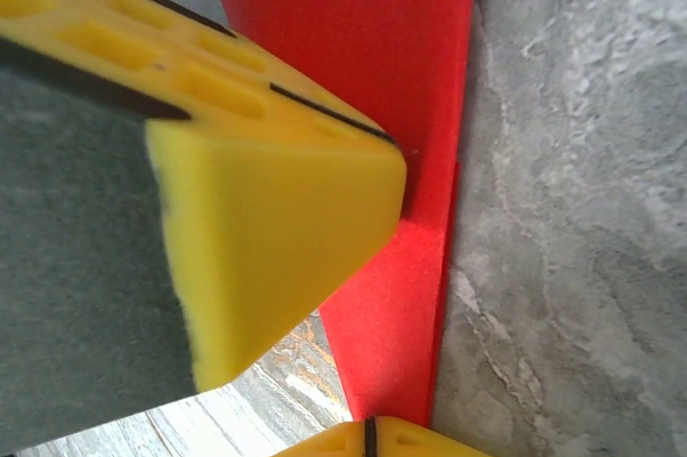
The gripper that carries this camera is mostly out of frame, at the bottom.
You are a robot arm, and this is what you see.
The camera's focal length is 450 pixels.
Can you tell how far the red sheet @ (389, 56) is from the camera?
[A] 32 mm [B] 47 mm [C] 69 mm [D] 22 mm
C

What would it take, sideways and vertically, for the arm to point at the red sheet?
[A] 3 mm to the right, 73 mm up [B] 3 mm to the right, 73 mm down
A

